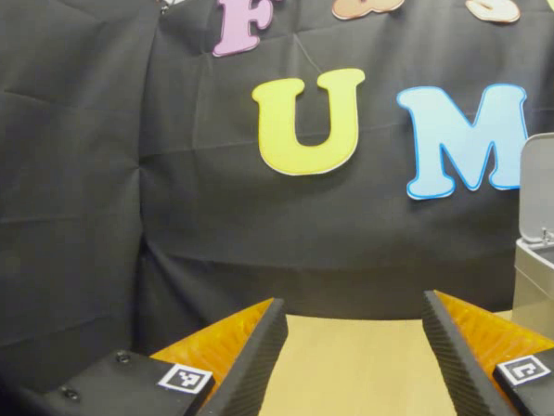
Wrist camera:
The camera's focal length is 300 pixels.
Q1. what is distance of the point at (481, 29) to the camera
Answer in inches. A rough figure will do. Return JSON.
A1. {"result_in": 20}

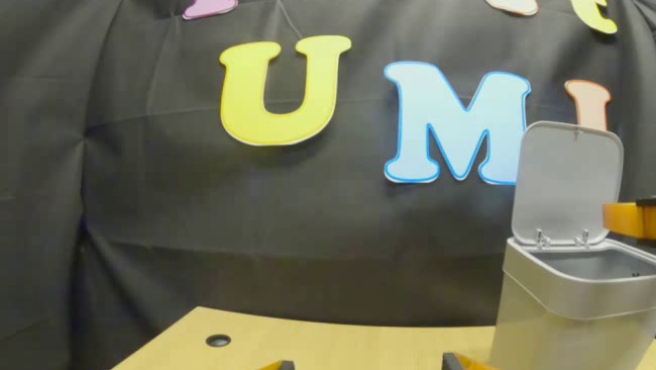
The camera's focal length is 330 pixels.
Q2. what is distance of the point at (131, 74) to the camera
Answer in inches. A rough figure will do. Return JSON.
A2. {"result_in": 33}

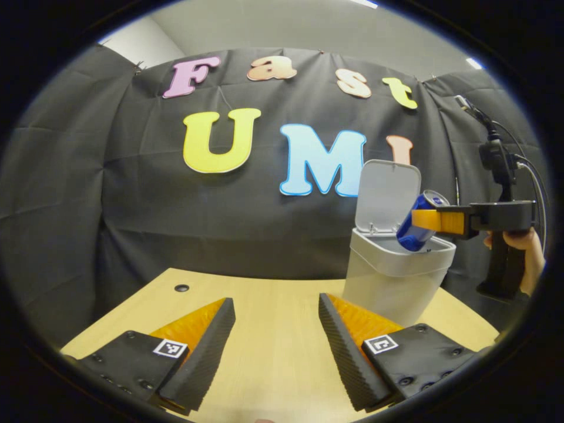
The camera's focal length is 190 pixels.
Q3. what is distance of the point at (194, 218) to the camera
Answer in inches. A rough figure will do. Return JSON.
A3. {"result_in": 28}

